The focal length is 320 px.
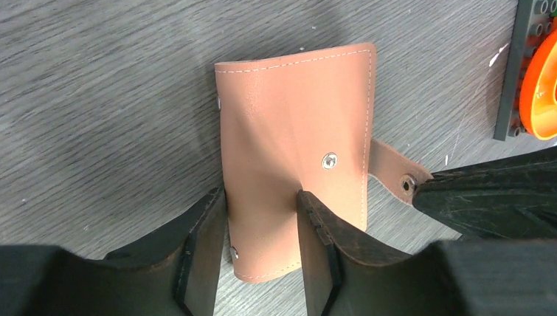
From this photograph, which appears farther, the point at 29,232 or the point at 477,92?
the point at 477,92

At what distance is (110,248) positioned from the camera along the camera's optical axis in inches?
5.11

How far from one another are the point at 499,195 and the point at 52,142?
0.515 feet

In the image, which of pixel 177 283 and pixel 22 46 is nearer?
pixel 177 283

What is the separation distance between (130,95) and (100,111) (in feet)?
0.039

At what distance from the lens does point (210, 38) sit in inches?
5.07

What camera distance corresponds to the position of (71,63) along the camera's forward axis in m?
0.105

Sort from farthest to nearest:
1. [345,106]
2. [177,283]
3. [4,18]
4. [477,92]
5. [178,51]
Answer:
1. [477,92]
2. [345,106]
3. [178,51]
4. [4,18]
5. [177,283]

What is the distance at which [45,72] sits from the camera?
0.335 feet

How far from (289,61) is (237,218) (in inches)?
2.90

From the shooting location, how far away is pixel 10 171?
104mm

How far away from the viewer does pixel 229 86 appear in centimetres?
12.4

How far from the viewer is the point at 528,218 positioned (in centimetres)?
11.0

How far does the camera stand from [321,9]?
154 mm

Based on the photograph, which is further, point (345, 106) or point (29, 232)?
point (345, 106)

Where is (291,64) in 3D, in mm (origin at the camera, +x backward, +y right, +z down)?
(-129, 5, -38)

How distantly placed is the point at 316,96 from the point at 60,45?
0.320ft

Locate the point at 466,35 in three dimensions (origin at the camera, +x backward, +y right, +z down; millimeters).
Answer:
(-223, 129, -84)

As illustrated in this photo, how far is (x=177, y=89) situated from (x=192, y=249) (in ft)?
0.233

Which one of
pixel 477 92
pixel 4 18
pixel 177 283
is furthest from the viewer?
pixel 477 92

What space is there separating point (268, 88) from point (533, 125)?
0.239 metres

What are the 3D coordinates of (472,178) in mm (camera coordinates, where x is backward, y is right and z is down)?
(-119, 71, 7)

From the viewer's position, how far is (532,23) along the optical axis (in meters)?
0.246
